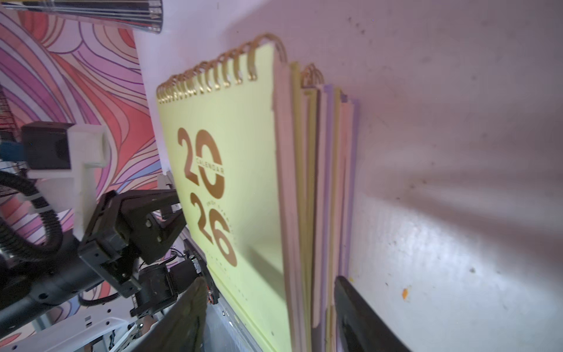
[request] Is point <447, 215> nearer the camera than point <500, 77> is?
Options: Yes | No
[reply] No
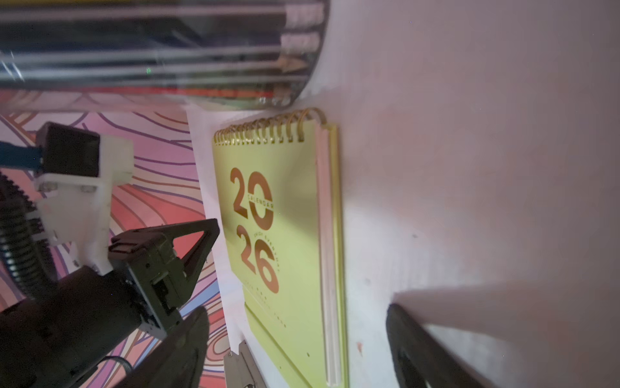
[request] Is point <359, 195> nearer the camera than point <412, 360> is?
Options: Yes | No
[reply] No
